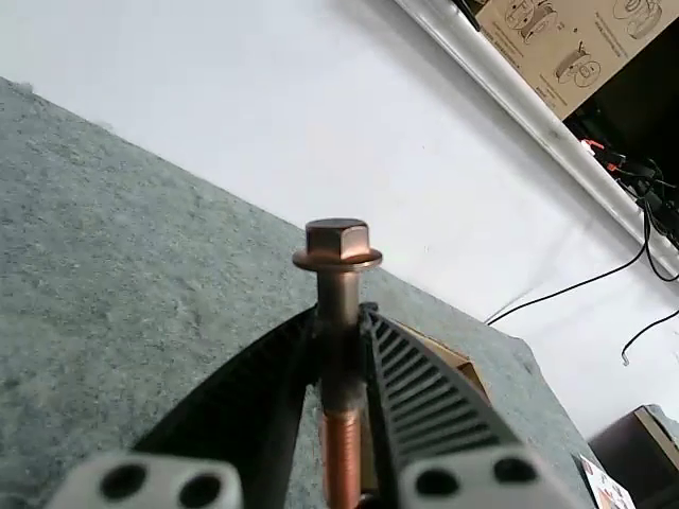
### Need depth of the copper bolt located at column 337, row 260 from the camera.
Approx. 10.3 centimeters.

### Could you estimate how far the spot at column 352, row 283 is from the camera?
Approx. 10.8 centimeters.

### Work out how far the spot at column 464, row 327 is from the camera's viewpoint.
Approx. 66.6 centimeters.

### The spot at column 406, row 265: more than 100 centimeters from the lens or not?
Nope.

